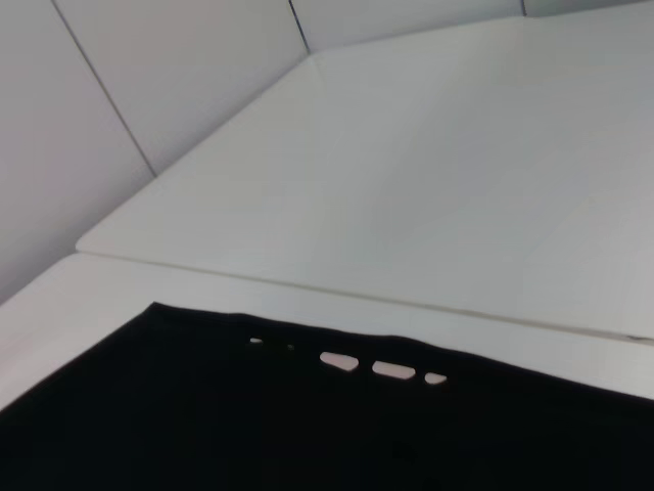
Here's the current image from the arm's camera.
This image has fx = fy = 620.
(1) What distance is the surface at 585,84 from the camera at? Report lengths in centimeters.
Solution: Roughly 67.4 centimeters from the viewpoint.
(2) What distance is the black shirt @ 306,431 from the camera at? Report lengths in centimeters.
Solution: Roughly 40.7 centimeters from the viewpoint.
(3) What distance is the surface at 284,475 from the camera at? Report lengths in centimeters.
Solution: Roughly 38.6 centimeters from the viewpoint.
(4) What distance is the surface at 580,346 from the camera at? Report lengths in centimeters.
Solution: Roughly 38.5 centimeters from the viewpoint.
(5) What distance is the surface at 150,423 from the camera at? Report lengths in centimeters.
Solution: Roughly 47.0 centimeters from the viewpoint.
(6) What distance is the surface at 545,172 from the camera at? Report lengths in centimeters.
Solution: Roughly 56.2 centimeters from the viewpoint.
